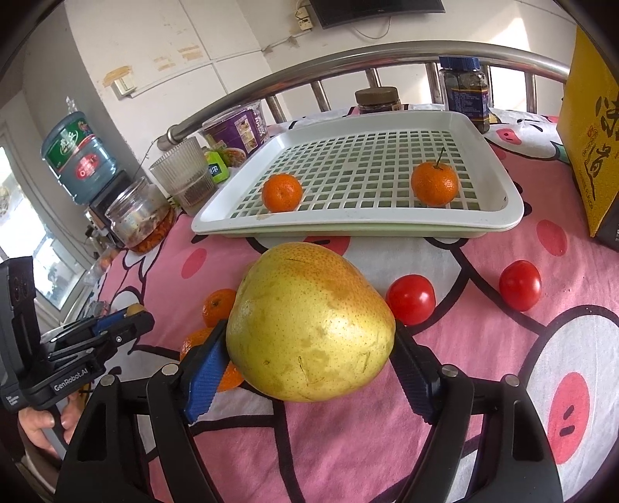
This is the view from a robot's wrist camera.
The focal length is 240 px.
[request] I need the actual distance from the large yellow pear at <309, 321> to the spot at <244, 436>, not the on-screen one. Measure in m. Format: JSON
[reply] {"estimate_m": 0.105}
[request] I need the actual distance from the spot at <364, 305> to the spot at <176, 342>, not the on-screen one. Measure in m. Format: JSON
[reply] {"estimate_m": 0.179}
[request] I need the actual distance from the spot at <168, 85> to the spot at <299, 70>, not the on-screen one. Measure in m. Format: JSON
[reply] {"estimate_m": 0.714}
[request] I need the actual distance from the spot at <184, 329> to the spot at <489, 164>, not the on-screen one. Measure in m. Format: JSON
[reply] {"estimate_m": 0.307}
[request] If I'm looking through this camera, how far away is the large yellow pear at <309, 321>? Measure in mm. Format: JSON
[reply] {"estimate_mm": 73}
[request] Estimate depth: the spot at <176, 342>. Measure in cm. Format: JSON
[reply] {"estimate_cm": 18.1}
